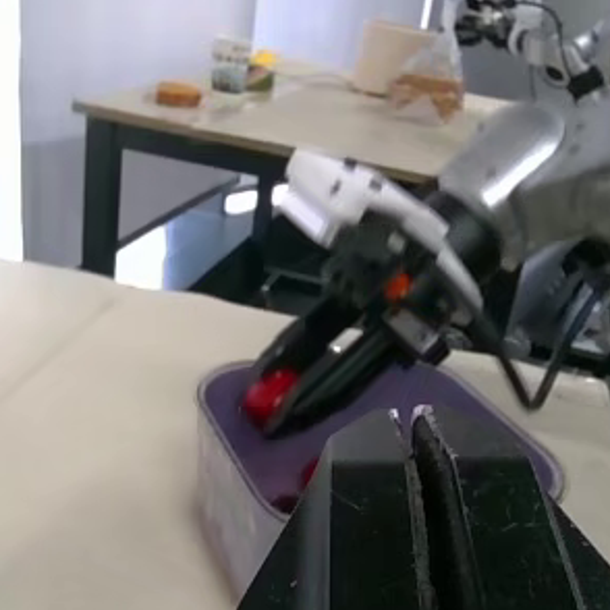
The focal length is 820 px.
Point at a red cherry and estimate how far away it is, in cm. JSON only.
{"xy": [262, 399], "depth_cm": 35.5}
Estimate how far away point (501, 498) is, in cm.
7.1
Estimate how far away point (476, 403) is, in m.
0.383
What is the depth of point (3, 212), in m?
1.211
